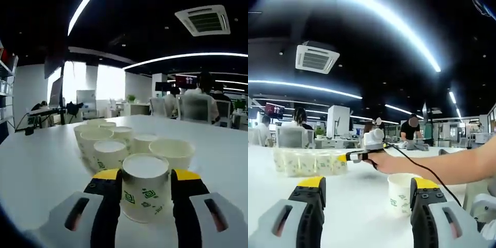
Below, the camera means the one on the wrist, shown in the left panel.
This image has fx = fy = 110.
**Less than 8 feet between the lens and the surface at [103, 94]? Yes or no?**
No.

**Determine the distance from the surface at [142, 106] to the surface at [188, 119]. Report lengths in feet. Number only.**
9.7

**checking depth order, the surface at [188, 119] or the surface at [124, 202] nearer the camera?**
surface at [124, 202]

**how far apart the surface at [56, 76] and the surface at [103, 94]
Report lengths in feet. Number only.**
8.2

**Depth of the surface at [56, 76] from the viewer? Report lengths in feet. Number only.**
11.8

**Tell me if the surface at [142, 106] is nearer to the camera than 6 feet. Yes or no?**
No.

